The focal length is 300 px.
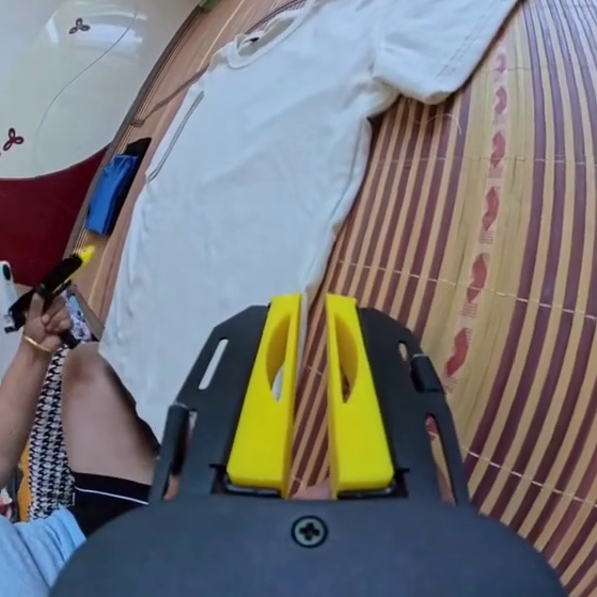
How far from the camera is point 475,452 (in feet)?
0.41

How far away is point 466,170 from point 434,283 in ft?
0.25

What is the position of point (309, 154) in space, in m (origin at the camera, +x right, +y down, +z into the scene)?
(0.009, -0.131, 0.255)

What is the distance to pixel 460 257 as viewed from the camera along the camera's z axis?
0.505 feet

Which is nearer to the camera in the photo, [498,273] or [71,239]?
[498,273]

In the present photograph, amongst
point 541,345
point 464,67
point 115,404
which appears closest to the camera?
point 541,345

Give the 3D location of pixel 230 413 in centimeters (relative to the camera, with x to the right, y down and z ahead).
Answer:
(-1.7, 2.9, 7.2)

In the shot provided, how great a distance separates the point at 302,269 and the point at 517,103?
19.6 cm

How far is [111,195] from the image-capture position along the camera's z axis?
0.80 metres

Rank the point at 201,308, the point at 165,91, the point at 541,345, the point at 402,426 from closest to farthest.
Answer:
the point at 402,426
the point at 541,345
the point at 201,308
the point at 165,91

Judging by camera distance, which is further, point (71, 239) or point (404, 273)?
point (71, 239)

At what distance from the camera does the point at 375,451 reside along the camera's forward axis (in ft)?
0.20

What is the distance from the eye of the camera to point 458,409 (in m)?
0.14

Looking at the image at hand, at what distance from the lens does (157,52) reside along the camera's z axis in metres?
1.05

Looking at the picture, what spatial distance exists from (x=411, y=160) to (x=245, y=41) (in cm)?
49.0

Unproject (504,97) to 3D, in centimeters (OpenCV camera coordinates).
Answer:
(13.6, -13.4, 14.3)

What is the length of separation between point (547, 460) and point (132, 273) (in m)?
0.62

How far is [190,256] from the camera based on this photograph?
1.233ft

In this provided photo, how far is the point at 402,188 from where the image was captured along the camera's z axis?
0.19m

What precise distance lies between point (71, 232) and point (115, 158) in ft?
1.56

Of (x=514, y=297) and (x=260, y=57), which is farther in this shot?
(x=260, y=57)

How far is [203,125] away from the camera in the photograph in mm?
456

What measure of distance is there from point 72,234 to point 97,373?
32.10 inches
